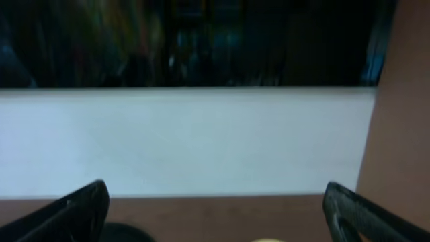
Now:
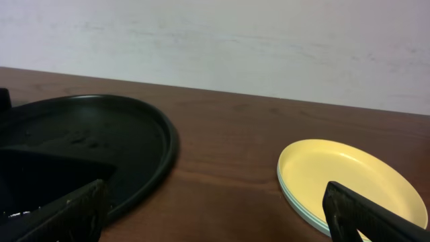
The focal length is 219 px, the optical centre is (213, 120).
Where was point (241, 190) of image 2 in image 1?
out of view
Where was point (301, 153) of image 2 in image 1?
out of view
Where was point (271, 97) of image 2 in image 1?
[232, 197]
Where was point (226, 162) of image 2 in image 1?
out of view
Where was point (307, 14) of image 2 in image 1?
[245, 142]
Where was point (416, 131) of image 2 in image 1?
hidden
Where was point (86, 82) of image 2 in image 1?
hidden
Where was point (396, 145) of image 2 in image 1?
[321, 232]
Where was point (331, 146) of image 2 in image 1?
out of view
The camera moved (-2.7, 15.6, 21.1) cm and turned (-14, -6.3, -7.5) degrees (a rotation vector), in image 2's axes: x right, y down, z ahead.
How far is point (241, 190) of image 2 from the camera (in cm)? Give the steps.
In image 1: out of view, so can't triangulate
Depth ≈ 31.3 cm
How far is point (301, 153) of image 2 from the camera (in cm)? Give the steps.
In image 1: out of view, so can't triangulate
Depth ≈ 37.6 cm
